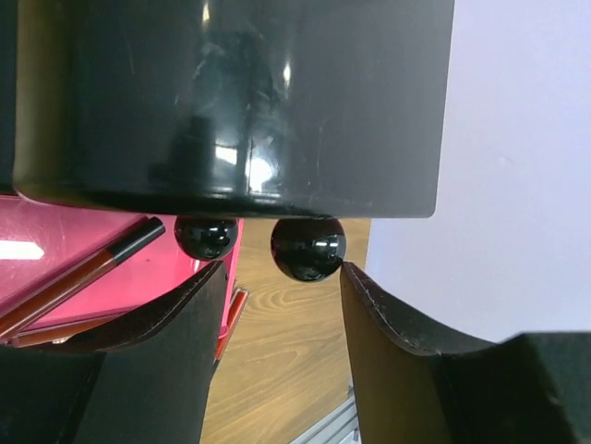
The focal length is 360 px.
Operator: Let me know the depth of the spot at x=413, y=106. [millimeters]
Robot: Roughly 135 mm
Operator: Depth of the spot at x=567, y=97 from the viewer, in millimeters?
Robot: Roughly 533 mm
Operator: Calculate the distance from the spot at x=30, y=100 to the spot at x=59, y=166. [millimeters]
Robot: Roughly 14 mm
